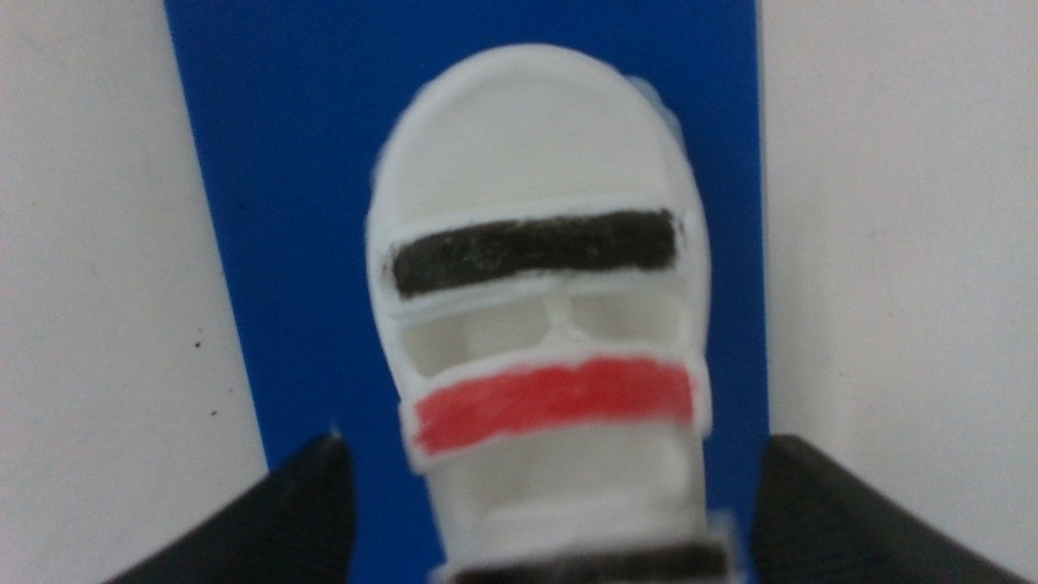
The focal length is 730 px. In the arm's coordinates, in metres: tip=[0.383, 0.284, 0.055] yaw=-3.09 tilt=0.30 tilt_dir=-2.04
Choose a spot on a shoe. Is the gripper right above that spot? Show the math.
Shoe: at (544, 351)
Going straight down, the gripper lands at: (553, 493)
Offset right in the image ≈ -0.006 m
Offset up in the image ≈ 0.027 m
Image right, in the arm's axes = (cos(yaw), sin(yaw)) = (cos(-3.09), sin(-3.09)) = (-0.999, -0.052)
Image up, in the arm's axes = (-sin(yaw), cos(yaw)) = (0.052, -0.999)
Move = offset right · image right + offset up · image up = -0.006 · (-0.999, -0.052) + 0.027 · (0.052, -0.999) = (0.007, -0.027) m
Target = tip + move = (0.383, 0.284) + (0.007, -0.027) = (0.390, 0.257) m
Distance to move = √(0.007² + (-0.027)²) = 0.028 m
Lined up (within 0.02 m)? 0.028 ≥ 0.02, so no
